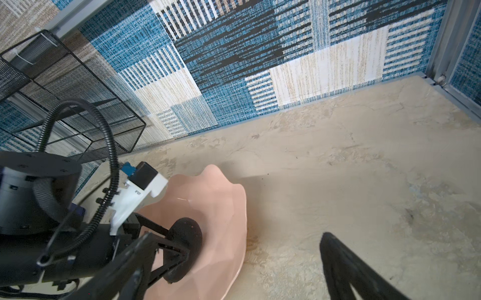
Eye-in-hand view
Right or left: which way to slide the gripper toward the scalloped pink bowl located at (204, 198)? Use a full sentence. In this image, the scalloped pink bowl sits on the gripper's left.
Tell me the along-axis distance from the gripper's tips to the scalloped pink bowl. Use a full sentence. Along where the gripper points, the separation between its tips and the scalloped pink bowl is 22.7 cm.
